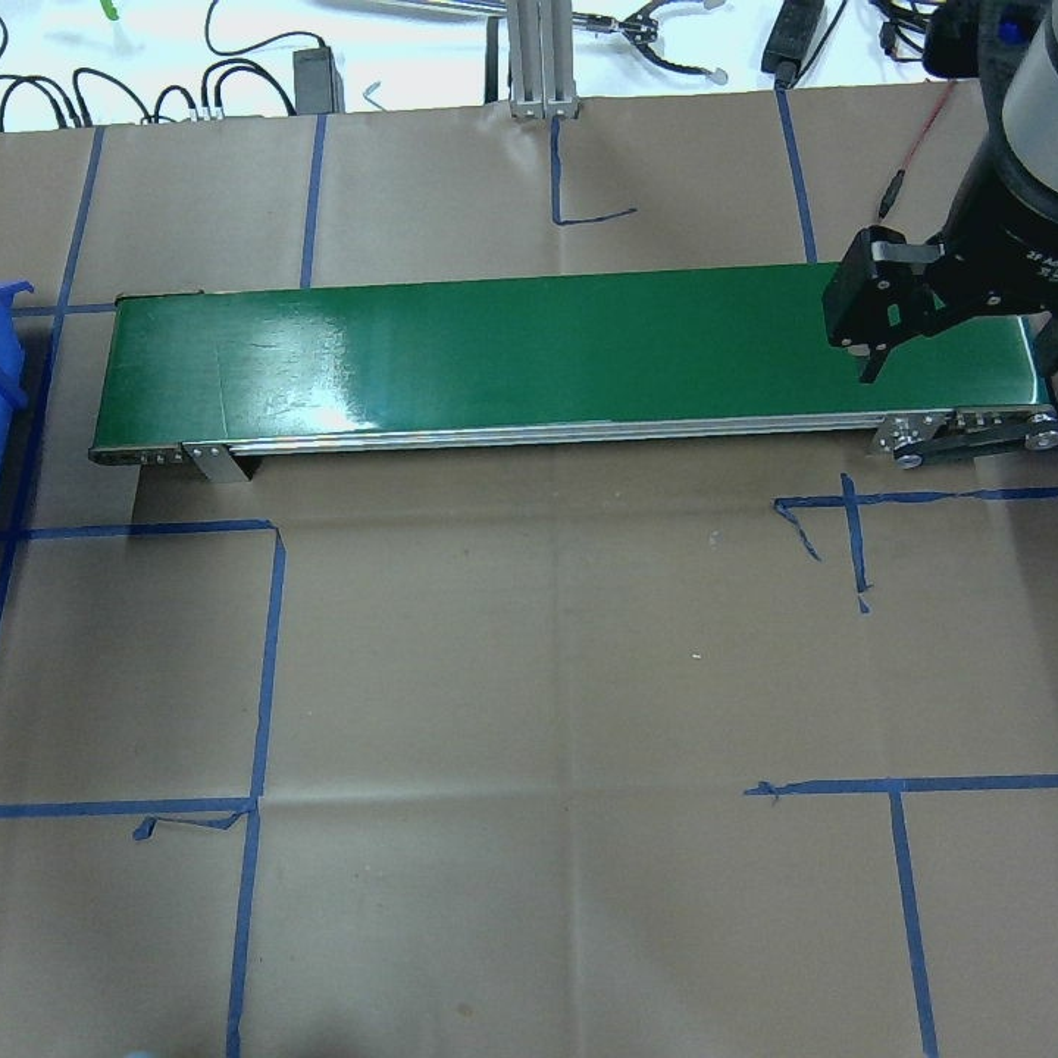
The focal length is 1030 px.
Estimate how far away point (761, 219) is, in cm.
100.0
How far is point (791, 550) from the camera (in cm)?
86.0
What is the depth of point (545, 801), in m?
0.783
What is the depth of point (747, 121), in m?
1.051
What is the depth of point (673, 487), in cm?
89.3
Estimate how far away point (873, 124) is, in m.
1.044
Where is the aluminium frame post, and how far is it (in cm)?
(540, 33), 97.4 cm
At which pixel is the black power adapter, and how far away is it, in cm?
(319, 90), 120.4 cm
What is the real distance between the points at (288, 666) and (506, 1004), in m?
0.310
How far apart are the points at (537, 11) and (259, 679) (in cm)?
65.4
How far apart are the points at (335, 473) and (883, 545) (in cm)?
47.6
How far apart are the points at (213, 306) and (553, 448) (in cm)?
32.6
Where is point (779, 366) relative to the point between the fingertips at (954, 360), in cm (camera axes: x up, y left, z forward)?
4.7, 1.7, 32.0
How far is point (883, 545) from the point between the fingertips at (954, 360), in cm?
34.6
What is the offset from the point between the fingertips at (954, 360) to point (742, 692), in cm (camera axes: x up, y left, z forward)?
-21.8, 5.7, 27.4
